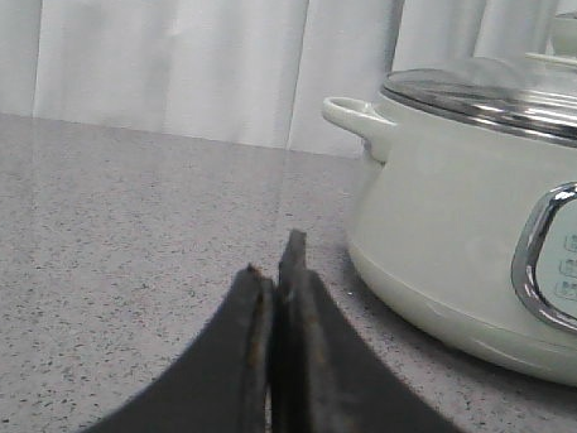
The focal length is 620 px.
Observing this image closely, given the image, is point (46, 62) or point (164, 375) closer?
point (164, 375)

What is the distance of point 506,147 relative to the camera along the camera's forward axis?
0.298 meters

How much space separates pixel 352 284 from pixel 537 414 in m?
0.145

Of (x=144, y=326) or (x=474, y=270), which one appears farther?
(x=144, y=326)

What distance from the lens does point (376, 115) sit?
371 mm

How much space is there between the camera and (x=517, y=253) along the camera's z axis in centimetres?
30.1

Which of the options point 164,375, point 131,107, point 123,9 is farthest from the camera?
point 131,107

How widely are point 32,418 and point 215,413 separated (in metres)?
0.219

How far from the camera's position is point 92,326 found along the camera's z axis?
33.0cm

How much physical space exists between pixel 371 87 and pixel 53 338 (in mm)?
561

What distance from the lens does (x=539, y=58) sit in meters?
0.366

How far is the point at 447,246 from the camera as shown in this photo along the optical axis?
1.059 feet

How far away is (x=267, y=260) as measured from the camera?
443mm

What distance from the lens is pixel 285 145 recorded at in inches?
31.40

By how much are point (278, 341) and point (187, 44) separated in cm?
67.9

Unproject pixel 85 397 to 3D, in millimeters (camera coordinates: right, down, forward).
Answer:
(-88, 78, 275)

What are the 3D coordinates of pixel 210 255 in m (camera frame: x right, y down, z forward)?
(-0.055, 0.027, 0.439)

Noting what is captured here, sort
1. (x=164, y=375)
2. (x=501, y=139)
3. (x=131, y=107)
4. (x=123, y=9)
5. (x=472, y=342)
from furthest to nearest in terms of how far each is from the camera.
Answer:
(x=131, y=107) > (x=123, y=9) > (x=472, y=342) > (x=501, y=139) > (x=164, y=375)

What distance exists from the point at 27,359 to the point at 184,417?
25.6 cm

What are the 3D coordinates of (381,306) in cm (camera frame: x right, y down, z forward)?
(5.9, 5.6, 39.8)

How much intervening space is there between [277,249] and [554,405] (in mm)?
215

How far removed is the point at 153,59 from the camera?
0.745 meters

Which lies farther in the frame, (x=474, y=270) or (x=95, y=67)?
(x=95, y=67)
